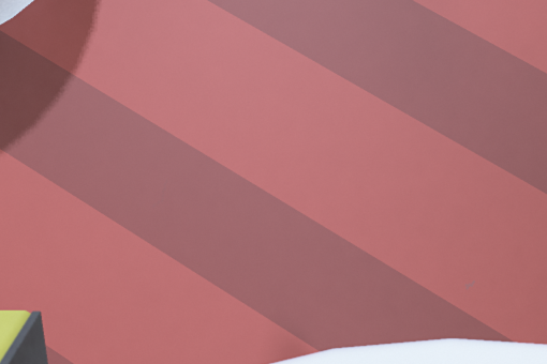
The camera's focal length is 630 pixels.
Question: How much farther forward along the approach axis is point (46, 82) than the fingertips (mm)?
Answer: 57

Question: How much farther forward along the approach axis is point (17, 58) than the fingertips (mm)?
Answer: 60

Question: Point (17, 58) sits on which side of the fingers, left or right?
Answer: left

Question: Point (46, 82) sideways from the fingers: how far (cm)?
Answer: left by 5.5

